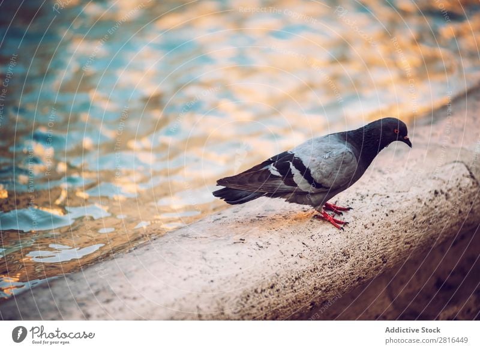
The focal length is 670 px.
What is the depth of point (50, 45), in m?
1.31
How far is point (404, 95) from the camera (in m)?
1.36
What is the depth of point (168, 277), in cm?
93.8
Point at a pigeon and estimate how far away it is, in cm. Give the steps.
Pixel: (315, 168)
Edge pixels: (225, 200), (407, 135)
Size in pixels = √((407 − 225)² + (200 − 135)²) = 193 px
Actual size ≈ 29.0 cm
Distance = focal length × actual size / size in pixels = 670 × 29.0 / 193 = 100.7 cm
